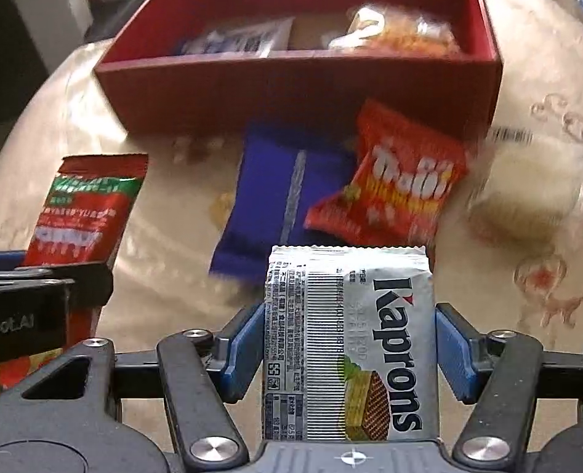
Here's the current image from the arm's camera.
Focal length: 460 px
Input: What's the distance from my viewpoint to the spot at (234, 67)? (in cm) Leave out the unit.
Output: 27
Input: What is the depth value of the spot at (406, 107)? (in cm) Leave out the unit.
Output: 27
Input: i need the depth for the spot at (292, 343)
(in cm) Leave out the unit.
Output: 12
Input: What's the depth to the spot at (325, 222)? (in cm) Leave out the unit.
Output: 23
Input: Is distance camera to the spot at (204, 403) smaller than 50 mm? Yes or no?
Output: no
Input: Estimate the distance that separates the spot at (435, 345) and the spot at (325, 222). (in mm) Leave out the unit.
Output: 126
